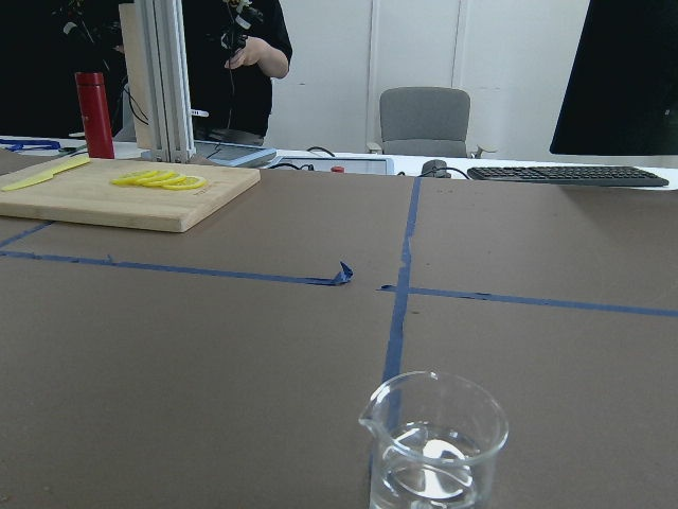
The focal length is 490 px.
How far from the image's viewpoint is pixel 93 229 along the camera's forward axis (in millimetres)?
531

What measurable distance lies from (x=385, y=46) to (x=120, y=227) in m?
2.219

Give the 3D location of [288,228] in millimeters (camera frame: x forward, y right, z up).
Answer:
(542, -57, 27)

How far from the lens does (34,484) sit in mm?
222

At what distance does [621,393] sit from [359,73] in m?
2.451

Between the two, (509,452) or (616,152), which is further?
(616,152)

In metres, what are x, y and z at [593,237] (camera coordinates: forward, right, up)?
(0.535, 0.277, 0.017)

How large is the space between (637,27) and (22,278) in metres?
0.831

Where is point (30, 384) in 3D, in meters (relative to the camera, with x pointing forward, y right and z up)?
(0.287, -0.182, -0.077)

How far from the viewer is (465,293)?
1.333ft

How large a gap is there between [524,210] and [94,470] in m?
0.547

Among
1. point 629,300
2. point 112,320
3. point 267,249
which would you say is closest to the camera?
point 112,320

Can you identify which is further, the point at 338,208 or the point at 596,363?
the point at 338,208

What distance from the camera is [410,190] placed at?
2.302ft

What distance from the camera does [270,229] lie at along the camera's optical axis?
54.1 centimetres

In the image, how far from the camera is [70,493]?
0.218 m

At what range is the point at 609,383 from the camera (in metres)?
0.298

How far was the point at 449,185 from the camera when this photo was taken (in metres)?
0.729

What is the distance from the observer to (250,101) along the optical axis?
179.6cm

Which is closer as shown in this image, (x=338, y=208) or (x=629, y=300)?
(x=629, y=300)

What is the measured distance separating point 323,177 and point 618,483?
1.949 ft

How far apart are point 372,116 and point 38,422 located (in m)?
2.493

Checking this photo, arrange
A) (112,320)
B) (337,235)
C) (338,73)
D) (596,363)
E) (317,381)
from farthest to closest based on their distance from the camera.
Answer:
1. (338,73)
2. (337,235)
3. (112,320)
4. (596,363)
5. (317,381)
